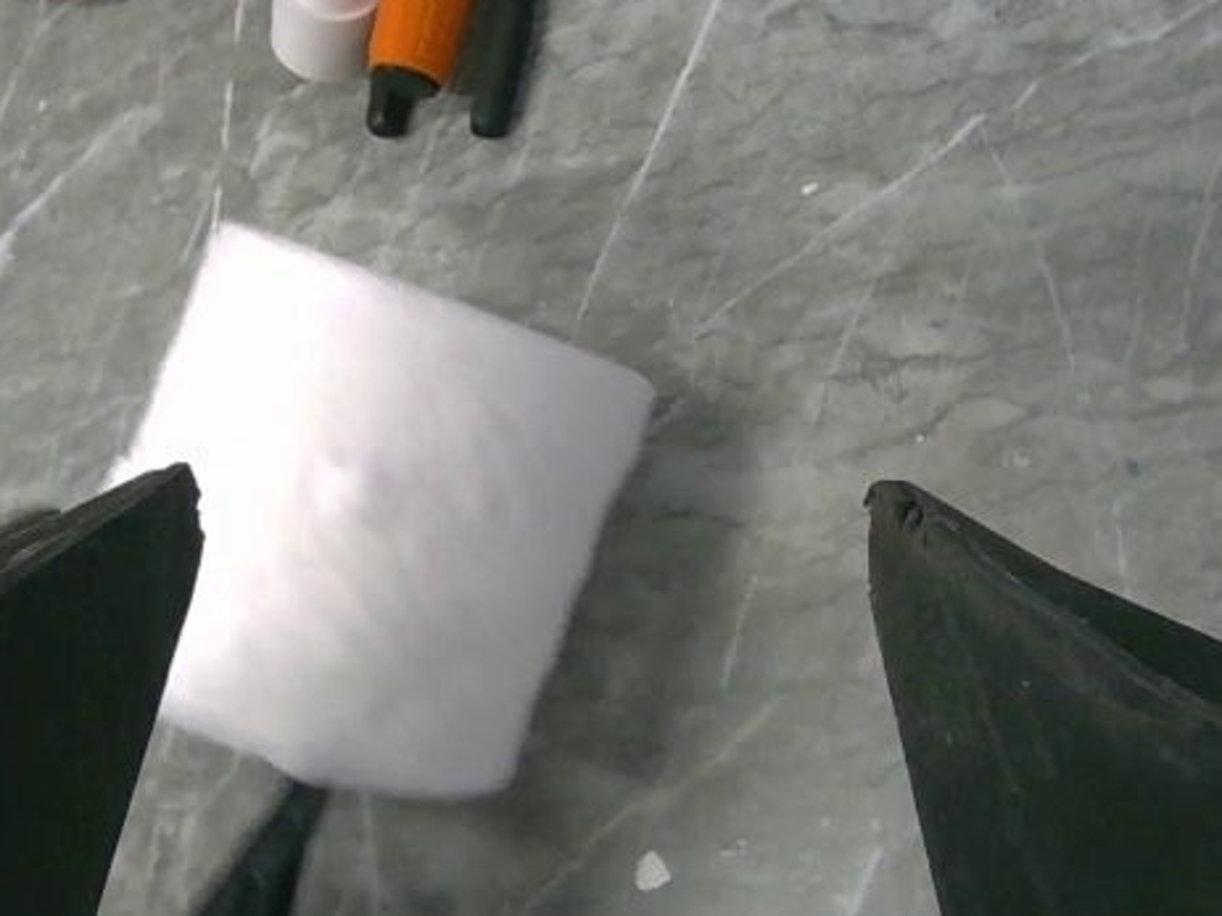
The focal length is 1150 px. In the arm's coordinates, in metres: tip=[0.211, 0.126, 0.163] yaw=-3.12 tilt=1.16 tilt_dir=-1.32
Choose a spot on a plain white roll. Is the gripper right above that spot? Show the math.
Plain white roll: at (402, 434)
Where the gripper would land: (839, 559)
Offset right in the image ≈ -0.063 m
Offset up in the image ≈ 0.022 m
Image right, in the arm's axes = (cos(yaw), sin(yaw)) = (cos(-3.12), sin(-3.12)) = (-1.000, -0.022)
Image up, in the arm's axes = (-sin(yaw), cos(yaw)) = (0.022, -1.000)
Move = offset right × image right + offset up × image up = -0.063 × (-1.000, -0.022) + 0.022 × (0.022, -1.000) = (0.063, -0.021) m
Target = tip + move = (0.211, 0.126) + (0.063, -0.021) = (0.274, 0.105) m
Length of the move = √(0.063² + (-0.021)²) = 0.066 m
Lined up (within 0.02 m)? 0.066 ≥ 0.02, so no
